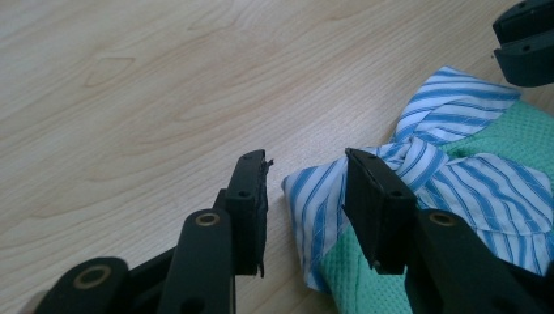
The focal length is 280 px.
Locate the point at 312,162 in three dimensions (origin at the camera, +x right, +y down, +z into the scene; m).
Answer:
(0.020, 0.003, 0.151)

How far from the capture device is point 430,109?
15.1cm

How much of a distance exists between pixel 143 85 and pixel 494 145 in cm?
19.1

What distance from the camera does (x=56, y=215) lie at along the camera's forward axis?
0.136m

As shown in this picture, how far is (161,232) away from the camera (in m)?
0.136

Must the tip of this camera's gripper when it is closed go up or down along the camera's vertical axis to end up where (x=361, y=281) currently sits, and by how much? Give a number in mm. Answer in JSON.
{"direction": "down", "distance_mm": 36}

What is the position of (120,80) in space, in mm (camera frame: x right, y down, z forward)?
(-88, -43, 160)

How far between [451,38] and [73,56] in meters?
0.234

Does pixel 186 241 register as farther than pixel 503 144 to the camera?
No

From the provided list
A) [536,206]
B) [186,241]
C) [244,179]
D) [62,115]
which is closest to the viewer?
[186,241]

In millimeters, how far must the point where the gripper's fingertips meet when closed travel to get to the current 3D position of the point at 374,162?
34

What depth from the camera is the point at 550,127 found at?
0.143 meters

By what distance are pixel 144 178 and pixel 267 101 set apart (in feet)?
0.253

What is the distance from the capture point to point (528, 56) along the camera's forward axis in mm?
121

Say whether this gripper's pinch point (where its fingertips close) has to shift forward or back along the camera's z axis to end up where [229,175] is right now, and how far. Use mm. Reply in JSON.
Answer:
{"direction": "forward", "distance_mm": 34}

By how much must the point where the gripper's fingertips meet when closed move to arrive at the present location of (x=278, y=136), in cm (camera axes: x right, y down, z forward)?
(-0.9, -1.7, 4.2)

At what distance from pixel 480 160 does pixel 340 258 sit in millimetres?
97

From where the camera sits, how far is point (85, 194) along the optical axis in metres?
0.140

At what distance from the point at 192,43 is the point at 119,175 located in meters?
0.088

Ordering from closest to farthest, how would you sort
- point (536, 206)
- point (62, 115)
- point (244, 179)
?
1. point (244, 179)
2. point (536, 206)
3. point (62, 115)

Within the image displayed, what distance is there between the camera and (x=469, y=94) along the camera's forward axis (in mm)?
151

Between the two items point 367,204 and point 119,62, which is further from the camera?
point 119,62

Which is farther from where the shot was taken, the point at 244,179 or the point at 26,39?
the point at 26,39

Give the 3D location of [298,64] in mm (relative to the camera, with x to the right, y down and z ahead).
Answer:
(14, -55, 170)

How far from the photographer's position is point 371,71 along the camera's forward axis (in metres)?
0.171

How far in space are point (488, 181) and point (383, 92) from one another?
7.1 cm

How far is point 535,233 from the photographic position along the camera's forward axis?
0.417ft
